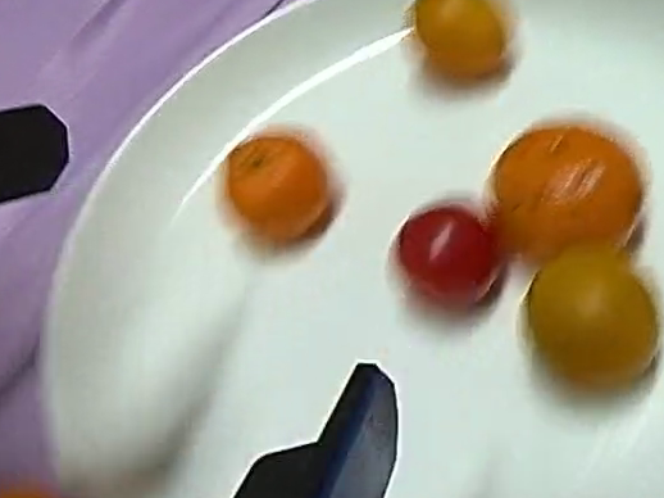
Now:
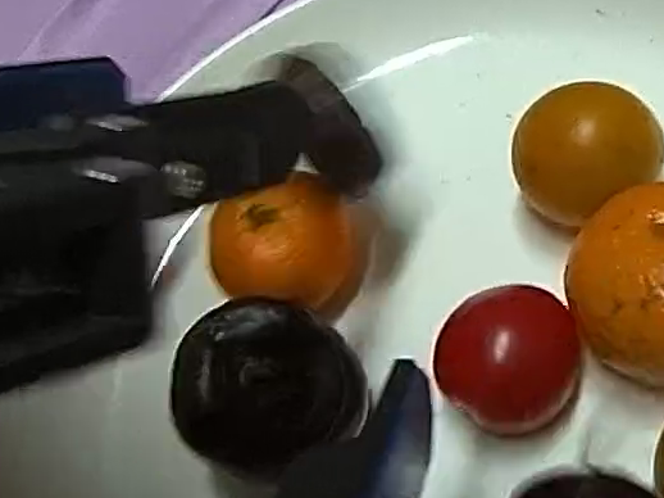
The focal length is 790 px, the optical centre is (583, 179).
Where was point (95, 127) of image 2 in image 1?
moved
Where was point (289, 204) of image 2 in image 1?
[278, 156]
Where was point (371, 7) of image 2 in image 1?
[333, 14]
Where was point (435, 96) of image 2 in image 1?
[394, 79]
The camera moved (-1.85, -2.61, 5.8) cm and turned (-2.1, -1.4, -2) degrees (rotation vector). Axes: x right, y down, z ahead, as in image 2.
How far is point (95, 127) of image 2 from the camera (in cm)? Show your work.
Match in image 1: it moved, so can't triangulate
Estimated depth ≈ 9.0 cm
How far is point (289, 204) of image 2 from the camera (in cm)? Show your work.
Match in image 1: (278, 156)
Lens distortion: too large to triangulate
Estimated depth ≈ 18.1 cm
